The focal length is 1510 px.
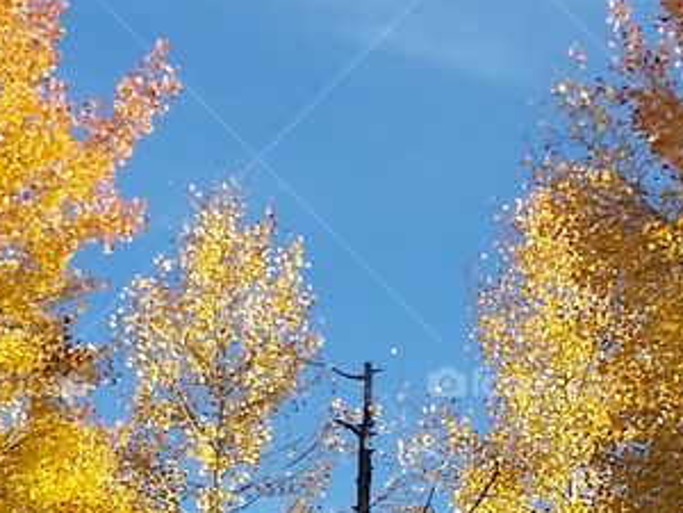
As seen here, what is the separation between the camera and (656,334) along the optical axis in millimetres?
10773

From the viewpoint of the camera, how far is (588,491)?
17.6 meters

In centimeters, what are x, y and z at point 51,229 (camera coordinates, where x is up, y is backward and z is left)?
(23, -1336, 251)

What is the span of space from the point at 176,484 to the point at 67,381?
16.1 ft

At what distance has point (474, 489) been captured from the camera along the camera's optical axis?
57.0 ft

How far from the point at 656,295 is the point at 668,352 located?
0.49 meters

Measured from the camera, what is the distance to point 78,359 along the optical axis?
13.0m

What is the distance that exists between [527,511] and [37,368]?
22.6 ft

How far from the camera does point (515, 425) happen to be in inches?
725

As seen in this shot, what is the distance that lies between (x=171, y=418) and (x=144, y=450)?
1.72ft

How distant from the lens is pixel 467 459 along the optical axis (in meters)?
18.1

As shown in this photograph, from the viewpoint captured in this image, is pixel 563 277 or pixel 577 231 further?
pixel 563 277

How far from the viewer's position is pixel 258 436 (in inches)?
711

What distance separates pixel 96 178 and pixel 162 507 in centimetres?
504

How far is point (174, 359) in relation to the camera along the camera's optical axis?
724 inches

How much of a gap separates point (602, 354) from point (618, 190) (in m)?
6.81

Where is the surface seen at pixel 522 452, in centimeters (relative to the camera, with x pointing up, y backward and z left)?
(-235, -1797, -217)

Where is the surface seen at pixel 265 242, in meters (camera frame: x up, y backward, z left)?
(0.16, -19.13, 0.94)

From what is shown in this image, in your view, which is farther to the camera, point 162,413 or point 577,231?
point 162,413

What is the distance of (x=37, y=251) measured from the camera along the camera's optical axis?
13223 millimetres
